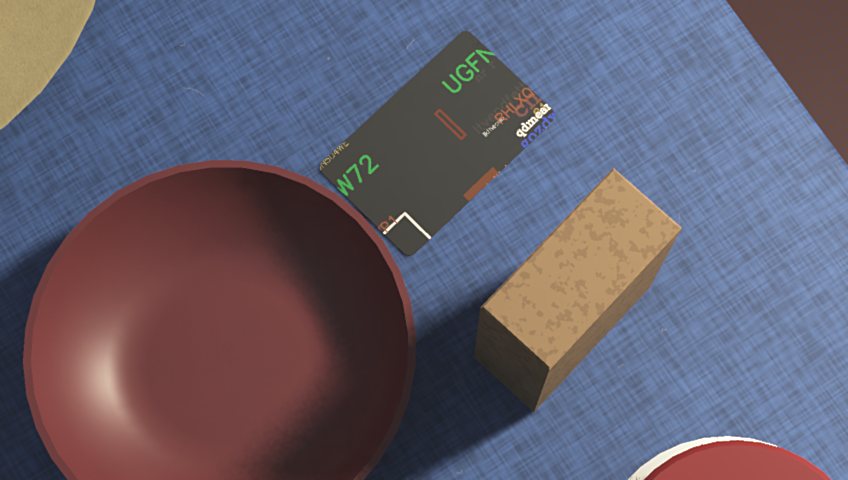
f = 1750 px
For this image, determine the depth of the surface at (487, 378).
27.2 in
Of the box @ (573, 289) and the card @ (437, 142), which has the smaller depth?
the box
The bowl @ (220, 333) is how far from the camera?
27.2 in
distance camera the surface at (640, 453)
26.9 in
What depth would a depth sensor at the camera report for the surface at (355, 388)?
26.7 in
